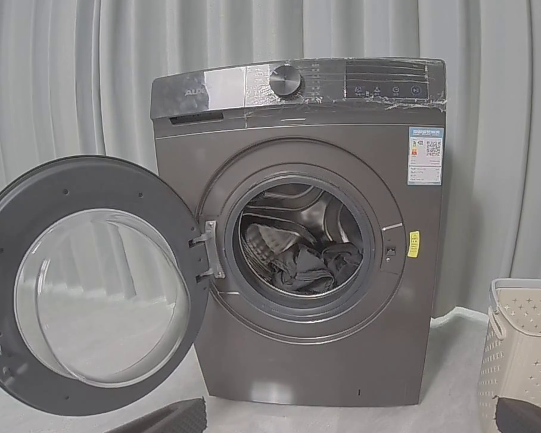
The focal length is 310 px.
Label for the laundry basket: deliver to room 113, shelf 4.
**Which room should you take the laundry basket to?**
Room 113

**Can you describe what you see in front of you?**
A front-loading washing machine stands open with dark laundry in its drum, in front of pale curtains and beside a light-coloured basket.

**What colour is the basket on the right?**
Cream or off-white

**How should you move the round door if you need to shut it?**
Swing it gently on its hinge

**how far away is the washing machine at x=307, y=134 from the surface at x=492, y=213**
Around 83.7 cm.

**Quick one: depth of the surface at x=492, y=213?**
Around 94.8 cm.

